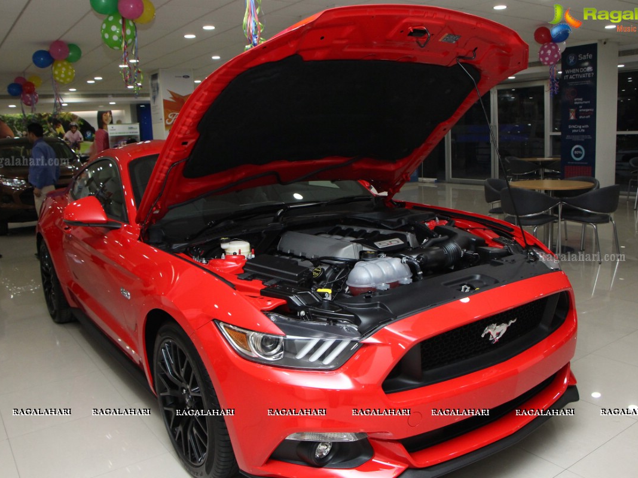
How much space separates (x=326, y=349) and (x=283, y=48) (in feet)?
3.36

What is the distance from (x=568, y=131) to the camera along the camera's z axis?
32.3ft

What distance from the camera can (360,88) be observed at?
248 cm

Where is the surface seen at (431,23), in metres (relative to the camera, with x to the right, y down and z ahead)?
(0.41, -0.78, 1.97)

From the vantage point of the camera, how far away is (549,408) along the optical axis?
201 cm

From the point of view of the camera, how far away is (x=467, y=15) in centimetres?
202

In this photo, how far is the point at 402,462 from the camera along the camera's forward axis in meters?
1.66

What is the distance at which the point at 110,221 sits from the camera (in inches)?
106

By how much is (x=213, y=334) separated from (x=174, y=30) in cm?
728

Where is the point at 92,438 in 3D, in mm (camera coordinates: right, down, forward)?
(-1019, 903, 2503)

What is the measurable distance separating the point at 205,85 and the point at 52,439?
5.76 feet

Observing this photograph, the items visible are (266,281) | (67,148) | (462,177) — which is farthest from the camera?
(462,177)

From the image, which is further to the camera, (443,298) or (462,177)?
(462,177)

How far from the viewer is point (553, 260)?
235cm

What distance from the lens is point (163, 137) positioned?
11.4 meters

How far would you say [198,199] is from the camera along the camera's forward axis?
2675 millimetres

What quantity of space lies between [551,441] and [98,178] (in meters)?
2.74

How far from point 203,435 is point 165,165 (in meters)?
1.05

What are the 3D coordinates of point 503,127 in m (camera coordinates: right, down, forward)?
(4.54, -2.74, 13.34)

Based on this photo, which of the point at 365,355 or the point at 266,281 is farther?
the point at 266,281

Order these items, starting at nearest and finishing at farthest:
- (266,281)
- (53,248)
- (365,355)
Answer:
(365,355) < (266,281) < (53,248)

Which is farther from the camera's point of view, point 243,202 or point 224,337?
point 243,202

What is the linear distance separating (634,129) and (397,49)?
10.8m
